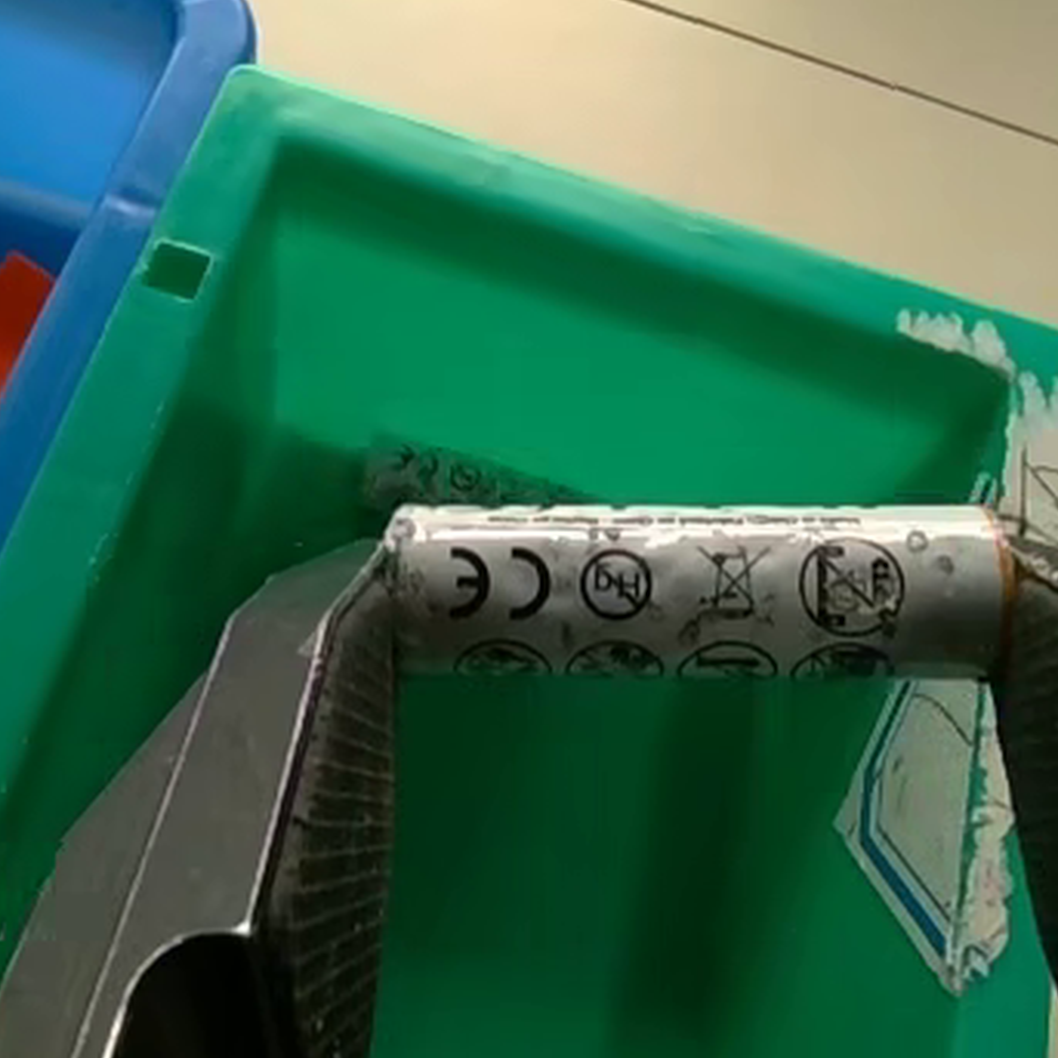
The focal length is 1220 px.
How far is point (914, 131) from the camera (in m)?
0.286
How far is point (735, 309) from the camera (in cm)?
15.5
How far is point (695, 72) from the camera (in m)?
0.278
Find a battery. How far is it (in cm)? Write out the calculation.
Pixel: (698, 596)
Edges: (695, 510), (695, 673)
Apparent size = 673 - 510 = 163 px
True size ≈ 1.3 cm
Depth = focal length × true size / apparent size = 1220 × 1.3 / 163 = 9.7 cm
